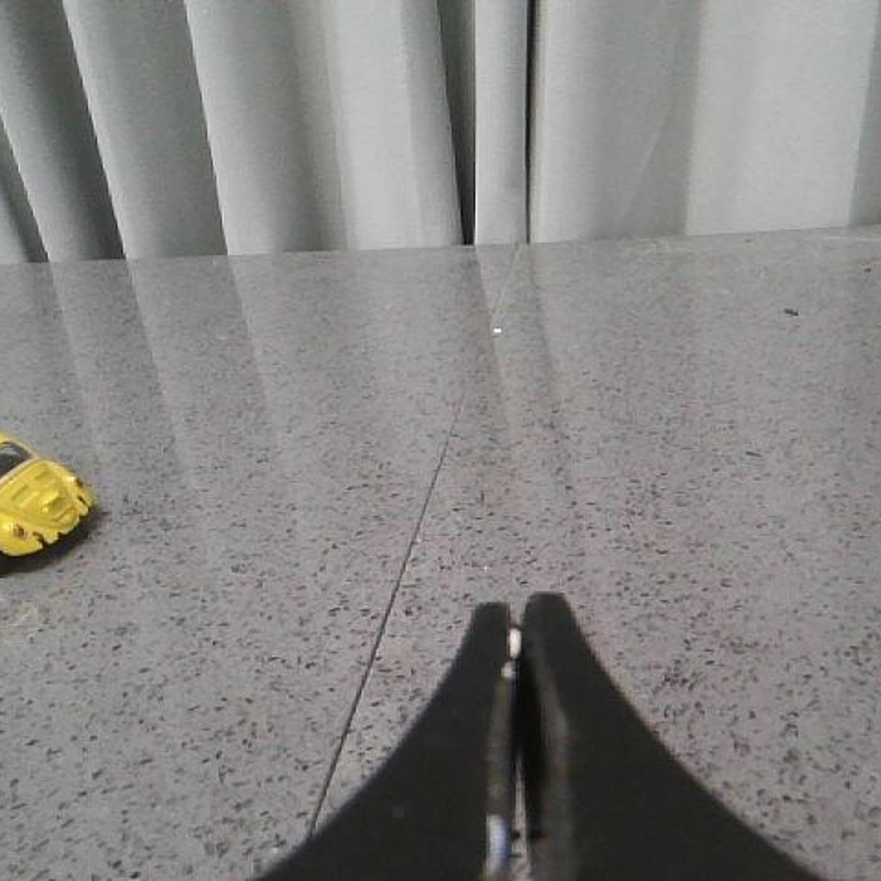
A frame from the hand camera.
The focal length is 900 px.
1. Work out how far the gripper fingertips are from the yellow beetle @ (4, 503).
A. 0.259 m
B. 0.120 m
A
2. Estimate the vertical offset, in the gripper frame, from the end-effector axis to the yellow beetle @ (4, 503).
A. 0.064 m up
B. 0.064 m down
B
